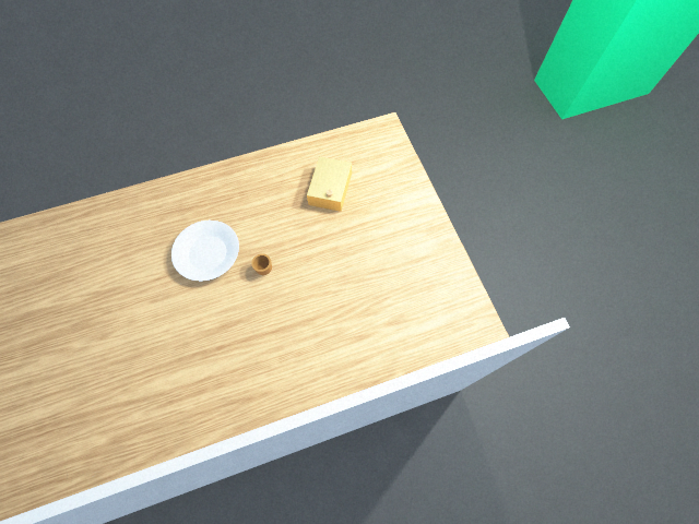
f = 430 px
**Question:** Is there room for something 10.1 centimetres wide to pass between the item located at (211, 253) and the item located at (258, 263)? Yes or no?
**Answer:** No

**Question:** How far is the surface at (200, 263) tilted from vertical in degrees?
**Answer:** 88°

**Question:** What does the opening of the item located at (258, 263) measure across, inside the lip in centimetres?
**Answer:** 3.9 centimetres

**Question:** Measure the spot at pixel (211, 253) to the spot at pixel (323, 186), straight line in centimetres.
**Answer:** 34.5 centimetres

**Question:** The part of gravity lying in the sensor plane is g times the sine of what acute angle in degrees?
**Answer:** 24°

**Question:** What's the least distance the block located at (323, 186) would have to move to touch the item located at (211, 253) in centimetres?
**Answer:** 21.0 centimetres

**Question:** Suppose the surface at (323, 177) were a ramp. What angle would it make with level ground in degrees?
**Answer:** 0°

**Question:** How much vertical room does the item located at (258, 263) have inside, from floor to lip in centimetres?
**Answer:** 3.1 centimetres

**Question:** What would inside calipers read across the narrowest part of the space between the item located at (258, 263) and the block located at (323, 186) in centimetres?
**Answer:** 19.2 centimetres

